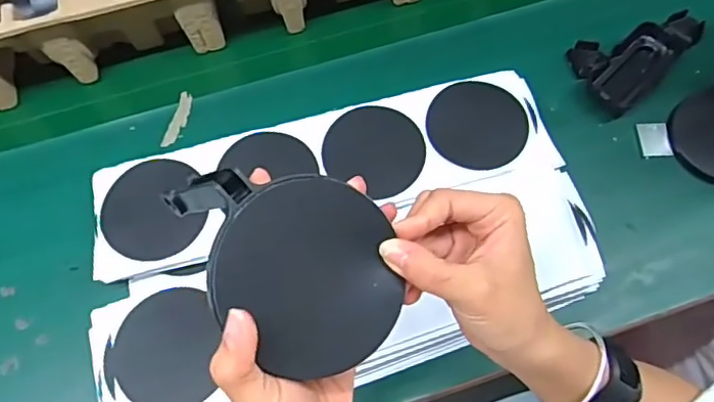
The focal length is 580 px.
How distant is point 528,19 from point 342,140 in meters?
0.264

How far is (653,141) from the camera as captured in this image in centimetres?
54.8

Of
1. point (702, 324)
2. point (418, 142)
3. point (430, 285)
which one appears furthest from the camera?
point (702, 324)

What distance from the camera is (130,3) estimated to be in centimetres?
53.1

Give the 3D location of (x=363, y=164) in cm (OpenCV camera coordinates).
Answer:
(0.6, -3.4, 52.4)

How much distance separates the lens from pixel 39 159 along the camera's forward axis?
0.586 meters

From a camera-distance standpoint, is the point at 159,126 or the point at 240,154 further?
the point at 159,126

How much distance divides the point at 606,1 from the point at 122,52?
0.523 m

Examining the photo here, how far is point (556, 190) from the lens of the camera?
0.509 meters

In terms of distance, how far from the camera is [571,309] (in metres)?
0.518

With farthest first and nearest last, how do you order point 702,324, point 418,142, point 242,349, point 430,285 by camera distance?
point 702,324, point 418,142, point 430,285, point 242,349

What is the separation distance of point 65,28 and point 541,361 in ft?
1.658

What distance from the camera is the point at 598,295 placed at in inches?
20.08

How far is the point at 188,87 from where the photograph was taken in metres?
0.664

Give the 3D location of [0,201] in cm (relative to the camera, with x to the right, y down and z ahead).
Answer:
(-34.7, -0.2, 57.8)

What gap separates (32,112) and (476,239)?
1.740ft

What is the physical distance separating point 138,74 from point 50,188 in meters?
0.157

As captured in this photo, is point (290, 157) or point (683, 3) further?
point (683, 3)

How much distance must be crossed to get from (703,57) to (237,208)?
0.525 m

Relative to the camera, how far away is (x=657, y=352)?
36.51 inches

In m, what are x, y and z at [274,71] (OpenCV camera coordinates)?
(-0.092, -0.148, 0.647)

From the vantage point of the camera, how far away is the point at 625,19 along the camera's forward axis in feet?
1.872

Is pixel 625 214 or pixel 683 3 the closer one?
pixel 625 214
